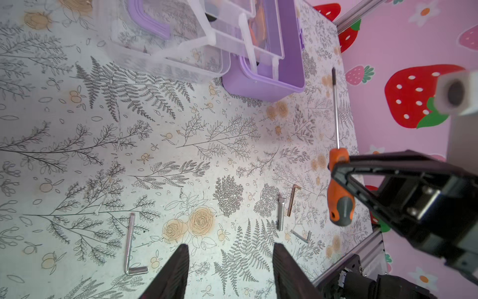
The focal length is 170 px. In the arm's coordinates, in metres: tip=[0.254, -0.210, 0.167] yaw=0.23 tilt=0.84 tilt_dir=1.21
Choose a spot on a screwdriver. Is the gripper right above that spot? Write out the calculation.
Screwdriver: at (341, 200)
Going straight down, the gripper lands at: (166, 219)
Gap right in the image ~ 0.142 m
Gap up in the image ~ 0.022 m
Image right, in the arm's axes = (cos(yaw), sin(yaw)) = (cos(0.23), sin(0.23)) = (0.974, 0.228)
Image up, in the arm's axes = (-sin(yaw), cos(yaw)) = (-0.228, 0.974)
Move = gap right * image right + gap up * image up = 0.142 * (0.974, 0.228) + 0.022 * (-0.228, 0.974) = (0.133, 0.054) m
Target = tip + move = (0.254, -0.210) + (0.133, 0.054) = (0.387, -0.156) m
Distance to move = sqrt(0.133**2 + 0.054**2) = 0.144 m
Lined up (within 0.02 m)? 0.144 >= 0.02, so no
